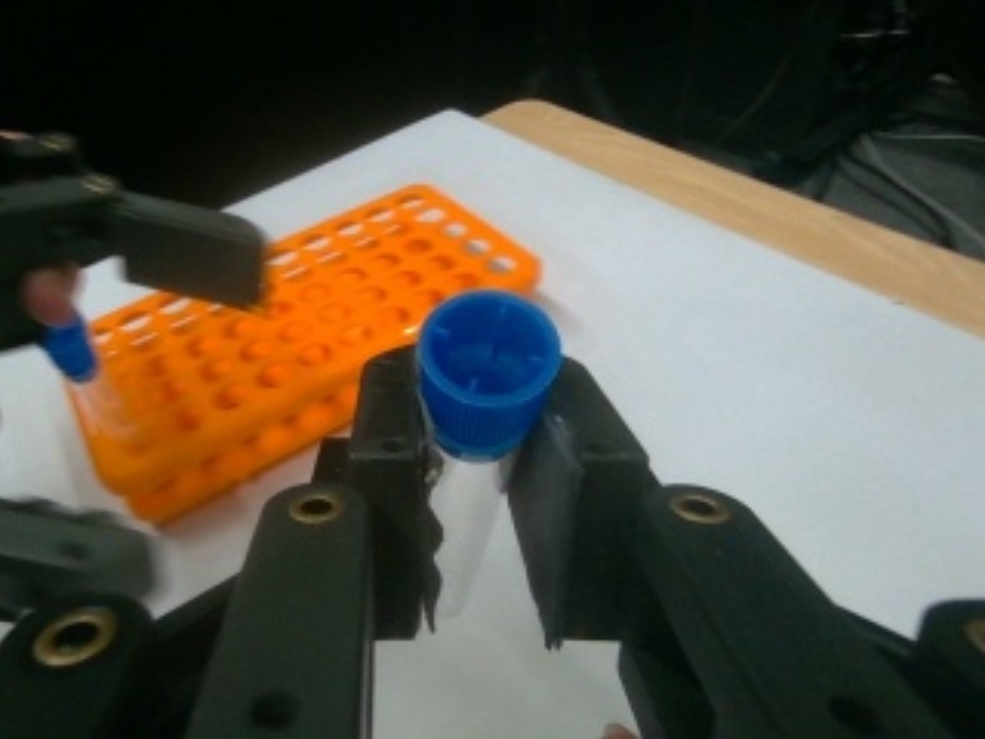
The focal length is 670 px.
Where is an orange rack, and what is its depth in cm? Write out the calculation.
Position in the image: (229, 380)
Endpoints: (87, 442), (500, 236)
Apparent span = √((500 − 87)² + (442 − 236)²) = 462 px
Physical span ≈ 23.7 cm
Depth = focal length × physical span / apparent span = 670 × 23.7 / 462 = 34.4 cm
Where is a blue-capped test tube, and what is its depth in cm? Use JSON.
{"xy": [487, 346], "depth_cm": 7.4}
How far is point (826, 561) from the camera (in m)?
0.269
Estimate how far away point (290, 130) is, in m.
1.195
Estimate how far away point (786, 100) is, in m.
1.387
